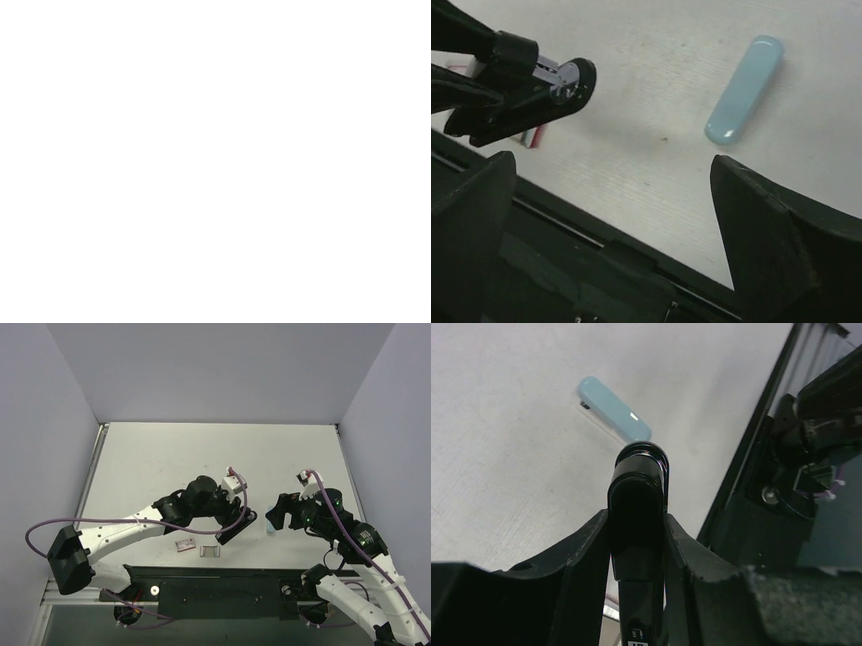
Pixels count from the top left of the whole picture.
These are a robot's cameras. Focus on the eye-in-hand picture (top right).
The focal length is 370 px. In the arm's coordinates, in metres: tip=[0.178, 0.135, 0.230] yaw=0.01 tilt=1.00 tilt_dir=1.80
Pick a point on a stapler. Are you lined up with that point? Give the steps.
Stapler: at (542, 89)
Spot straight below the gripper: (691, 154)
Error right in the image ~ -0.063 m
Error up in the image ~ 0.041 m
Image right, in the arm's axes = (cos(yaw), sin(yaw)) = (cos(0.01), sin(0.01)) = (1.000, 0.010)
Image up, in the arm's axes = (-sin(yaw), cos(yaw)) = (-0.010, 1.000)
Move = error right * image right + error up * image up = -0.063 * (1.000, 0.010) + 0.041 * (-0.010, 1.000) = (-0.063, 0.040) m
Goal = tip + move = (0.178, 0.135) + (-0.063, 0.040) = (0.115, 0.175) m
Distance to move = sqrt((-0.063)**2 + 0.040**2) = 0.075 m
Lined up (within 0.02 m)? 0.075 >= 0.02, so no
